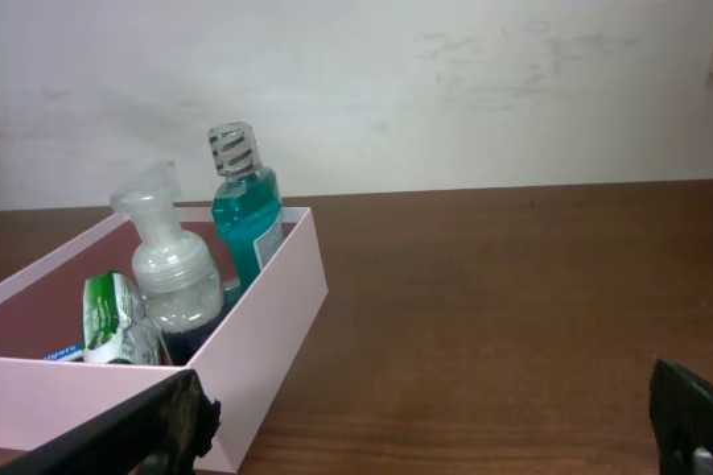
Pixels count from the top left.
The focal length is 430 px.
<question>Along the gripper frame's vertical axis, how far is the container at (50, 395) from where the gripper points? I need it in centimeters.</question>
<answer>down 11.0 cm</answer>
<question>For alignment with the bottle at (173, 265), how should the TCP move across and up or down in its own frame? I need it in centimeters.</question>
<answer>left 13.6 cm and down 4.6 cm</answer>
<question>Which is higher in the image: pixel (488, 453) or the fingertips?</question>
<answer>the fingertips</answer>
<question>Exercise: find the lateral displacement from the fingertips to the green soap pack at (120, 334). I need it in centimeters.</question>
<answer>left 20.6 cm</answer>
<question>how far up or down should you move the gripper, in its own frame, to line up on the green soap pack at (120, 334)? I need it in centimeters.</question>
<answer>down 11.8 cm</answer>
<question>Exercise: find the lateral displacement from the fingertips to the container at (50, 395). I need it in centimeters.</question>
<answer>left 20.3 cm</answer>
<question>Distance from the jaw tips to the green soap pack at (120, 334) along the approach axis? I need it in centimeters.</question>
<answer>17.3 cm</answer>
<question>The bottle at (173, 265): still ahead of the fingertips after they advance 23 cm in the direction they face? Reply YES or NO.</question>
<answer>NO</answer>
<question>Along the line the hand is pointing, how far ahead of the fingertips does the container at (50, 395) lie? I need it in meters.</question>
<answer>0.107 m</answer>
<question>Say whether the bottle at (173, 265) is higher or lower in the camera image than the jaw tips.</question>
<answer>higher</answer>
